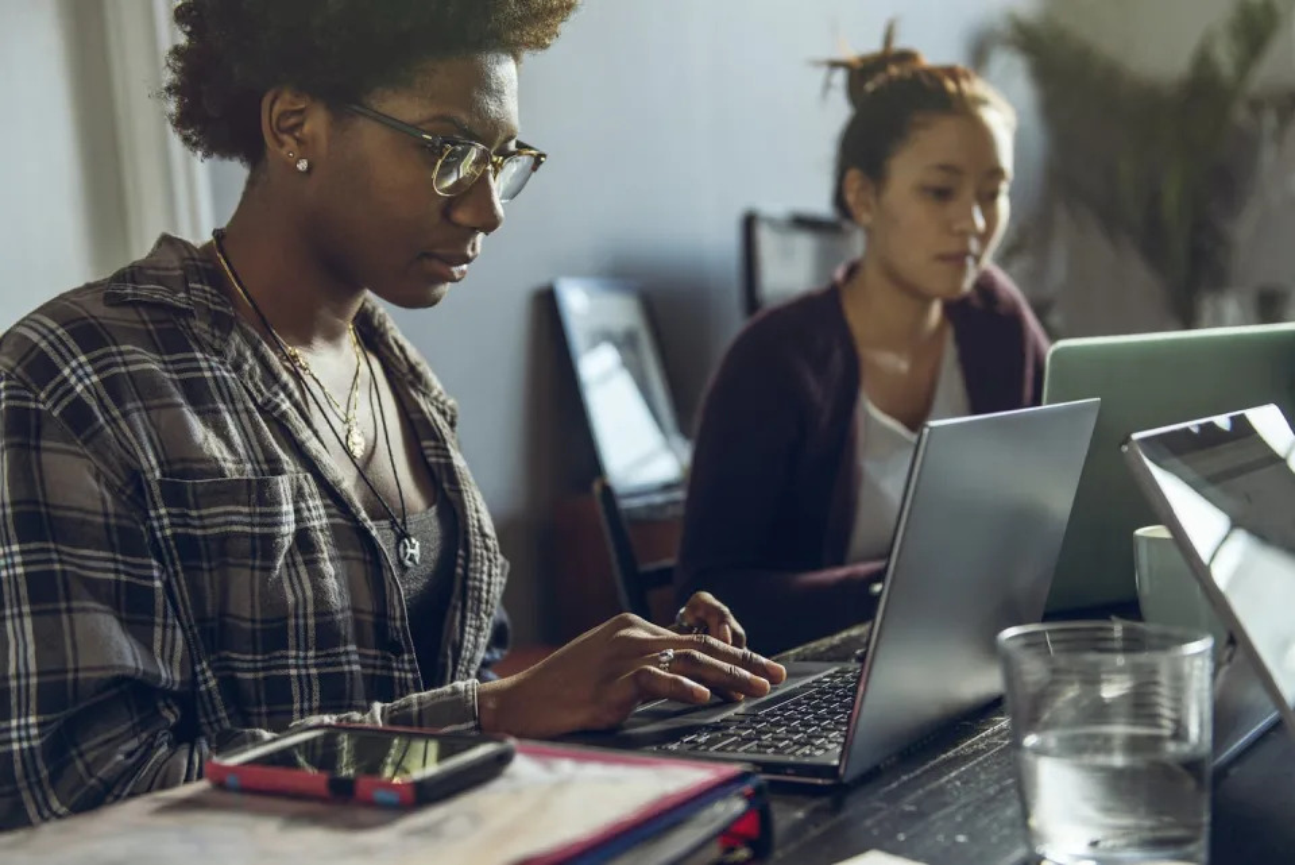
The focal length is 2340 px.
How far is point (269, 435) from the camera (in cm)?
166.8
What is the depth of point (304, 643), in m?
1.630
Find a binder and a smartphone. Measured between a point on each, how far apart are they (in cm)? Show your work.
Binder: pixel (672, 817), depth ≈ 105.9 cm
Smartphone: pixel (363, 765), depth ≈ 110.1 cm
Gap across the image ≈ 14.6 cm
Depth gap = 110.1 - 105.9 = 4.2 cm
Total distance = √(gap across the image² + depth gap²) = √(14.6² + 4.2²) = 15.2 cm
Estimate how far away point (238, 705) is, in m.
1.600
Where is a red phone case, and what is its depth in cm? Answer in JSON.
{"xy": [362, 783], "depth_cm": 106.9}
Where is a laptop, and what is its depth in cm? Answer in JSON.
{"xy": [922, 610], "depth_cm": 127.7}
